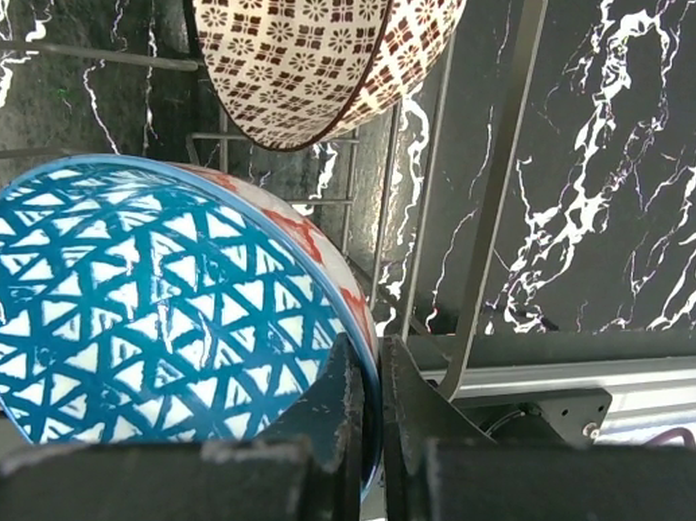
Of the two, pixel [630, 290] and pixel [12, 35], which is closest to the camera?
Going with pixel [12, 35].
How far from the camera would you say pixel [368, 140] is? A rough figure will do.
0.28 m or so.
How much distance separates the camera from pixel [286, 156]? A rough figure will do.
It's roughly 0.27 m from the lens.
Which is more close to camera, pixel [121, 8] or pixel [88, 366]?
It's pixel [88, 366].
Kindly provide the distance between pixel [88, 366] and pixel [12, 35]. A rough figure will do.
About 0.14 m, straight-line.
